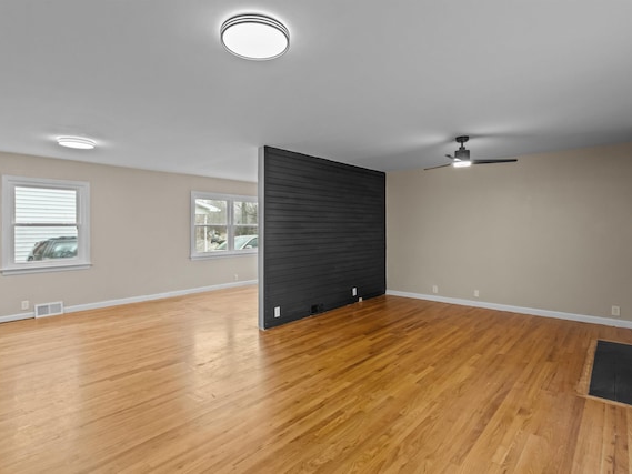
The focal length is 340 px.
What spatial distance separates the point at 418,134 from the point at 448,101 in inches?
43.4

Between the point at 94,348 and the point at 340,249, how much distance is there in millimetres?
3832

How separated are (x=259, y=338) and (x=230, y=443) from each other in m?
2.15

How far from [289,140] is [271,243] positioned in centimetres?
142

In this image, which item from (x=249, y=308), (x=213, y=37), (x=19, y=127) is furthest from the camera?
(x=249, y=308)

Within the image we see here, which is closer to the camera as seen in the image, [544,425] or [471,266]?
[544,425]

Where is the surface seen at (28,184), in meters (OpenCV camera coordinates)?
(-4.46, -0.81, 5.23)

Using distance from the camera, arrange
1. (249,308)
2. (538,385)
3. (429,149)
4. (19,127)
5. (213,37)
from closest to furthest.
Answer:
(213,37), (538,385), (19,127), (429,149), (249,308)

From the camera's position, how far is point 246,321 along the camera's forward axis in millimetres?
5118

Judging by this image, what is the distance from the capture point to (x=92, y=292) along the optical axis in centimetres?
589

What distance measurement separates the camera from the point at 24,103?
10.0 feet

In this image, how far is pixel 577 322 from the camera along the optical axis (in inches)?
200

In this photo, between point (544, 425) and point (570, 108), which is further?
point (570, 108)

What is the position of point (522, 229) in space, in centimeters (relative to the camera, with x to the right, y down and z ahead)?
(335, -13, 563)

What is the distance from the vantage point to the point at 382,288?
7.12m

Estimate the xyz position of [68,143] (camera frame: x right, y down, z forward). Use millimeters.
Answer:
(-3153, -1186, 4306)

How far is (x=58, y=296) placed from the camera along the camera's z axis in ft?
18.1

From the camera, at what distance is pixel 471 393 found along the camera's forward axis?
290cm

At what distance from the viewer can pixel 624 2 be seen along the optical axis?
175 centimetres

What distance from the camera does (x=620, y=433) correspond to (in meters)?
2.35

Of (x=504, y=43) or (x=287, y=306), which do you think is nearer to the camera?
(x=504, y=43)

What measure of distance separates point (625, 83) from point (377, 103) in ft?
6.32

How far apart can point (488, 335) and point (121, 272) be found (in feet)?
20.0
